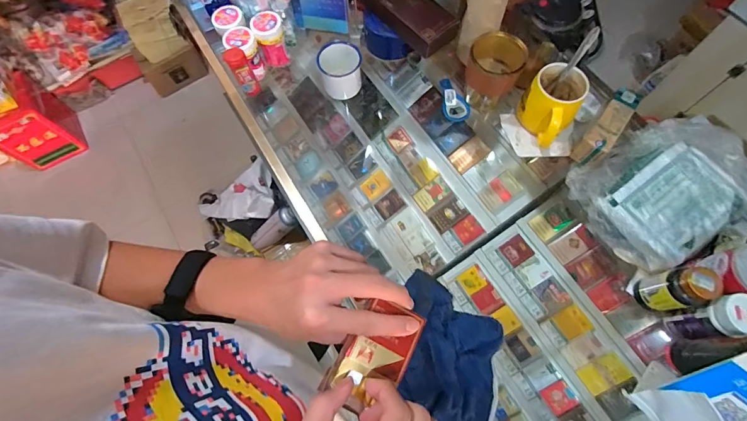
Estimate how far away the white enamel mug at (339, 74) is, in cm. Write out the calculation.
Opposite edges: (339, 40), (339, 100)
Physical span ≈ 10.8 cm
Apparent span = 100 − 40 = 60 px
Focal length ≈ 370 px
Depth = focal length × physical span ÷ apparent span = 370 × 10.8 ÷ 60 = 66.6 cm
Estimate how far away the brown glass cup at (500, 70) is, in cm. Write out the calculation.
Opposite edges: (491, 32), (491, 107)
Physical span ≈ 13.1 cm
Apparent span = 107 − 32 = 75 px
Depth = focal length × physical span ÷ apparent span = 370 × 13.1 ÷ 75 = 64.6 cm
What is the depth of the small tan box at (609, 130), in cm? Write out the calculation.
Opposite edges: (633, 92), (579, 163)
Physical span ≈ 14.7 cm
Apparent span = √((633 − 579)² + (163 − 92)²) = 89 px
Depth = focal length × physical span ÷ apparent span = 370 × 14.7 ÷ 89 = 61.1 cm
